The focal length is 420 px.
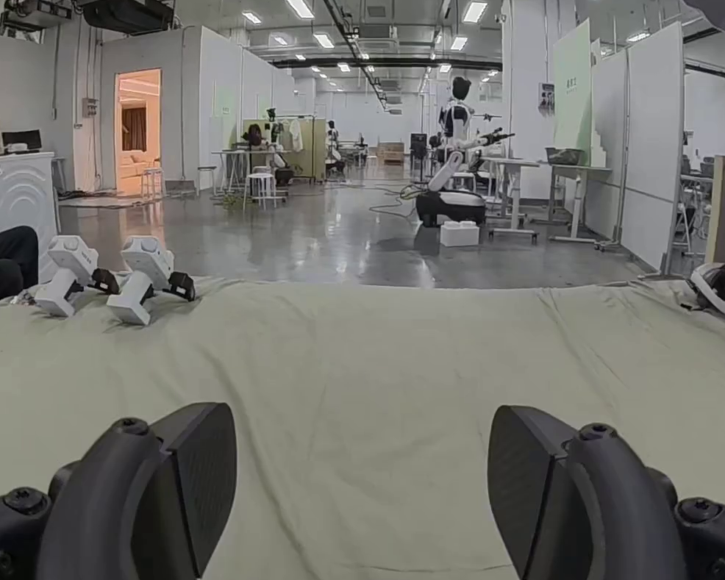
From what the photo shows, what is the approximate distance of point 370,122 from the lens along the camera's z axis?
675.4 centimetres

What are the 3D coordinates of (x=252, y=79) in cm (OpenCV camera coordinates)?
(-205.9, -383.1, 685.1)

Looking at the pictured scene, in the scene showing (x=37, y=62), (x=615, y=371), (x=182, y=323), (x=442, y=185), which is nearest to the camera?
(x=615, y=371)

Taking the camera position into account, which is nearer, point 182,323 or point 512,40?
point 182,323

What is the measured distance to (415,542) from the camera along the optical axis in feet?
1.16

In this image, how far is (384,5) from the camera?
6.58 meters

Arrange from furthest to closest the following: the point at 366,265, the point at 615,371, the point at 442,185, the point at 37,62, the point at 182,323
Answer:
1. the point at 37,62
2. the point at 442,185
3. the point at 366,265
4. the point at 182,323
5. the point at 615,371

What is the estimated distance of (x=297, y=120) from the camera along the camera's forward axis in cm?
664.5

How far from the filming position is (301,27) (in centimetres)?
660.7

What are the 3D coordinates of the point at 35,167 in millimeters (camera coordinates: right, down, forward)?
(-1965, -658, 1923)

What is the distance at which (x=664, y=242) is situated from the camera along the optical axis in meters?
2.40

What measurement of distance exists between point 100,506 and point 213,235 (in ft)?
14.01

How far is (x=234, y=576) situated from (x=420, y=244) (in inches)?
136.51

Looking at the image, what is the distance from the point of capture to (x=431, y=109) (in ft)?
21.26

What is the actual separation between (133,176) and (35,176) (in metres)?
4.98

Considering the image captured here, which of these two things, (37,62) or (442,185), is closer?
(442,185)

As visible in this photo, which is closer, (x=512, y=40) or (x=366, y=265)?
(x=366, y=265)

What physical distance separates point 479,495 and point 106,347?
0.67 metres

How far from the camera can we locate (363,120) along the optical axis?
676.3 cm

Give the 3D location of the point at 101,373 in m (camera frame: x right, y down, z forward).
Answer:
(-0.429, 0.151, 0.602)

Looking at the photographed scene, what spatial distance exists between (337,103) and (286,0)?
221.0 centimetres

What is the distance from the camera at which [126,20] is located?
509.1 cm

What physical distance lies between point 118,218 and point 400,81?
16.588 feet
